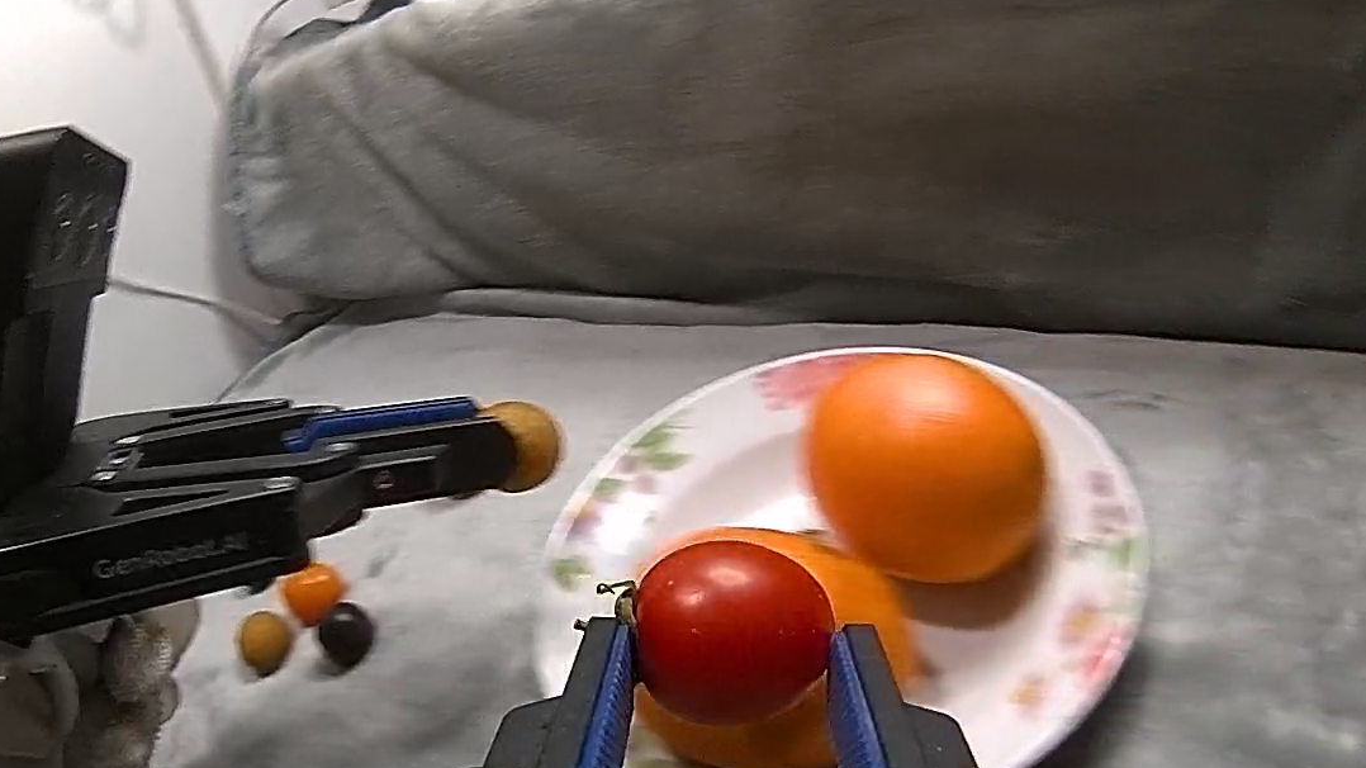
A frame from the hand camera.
Question: Which of the red tomato near (x=736, y=633) or the orange near (x=926, y=464) is the shorter distance from the camera?
Answer: The red tomato

Question: Tell me if the orange near (x=926, y=464) would slide into a 10 centimetres opening without touching the sides. Reply YES or NO.
Answer: YES

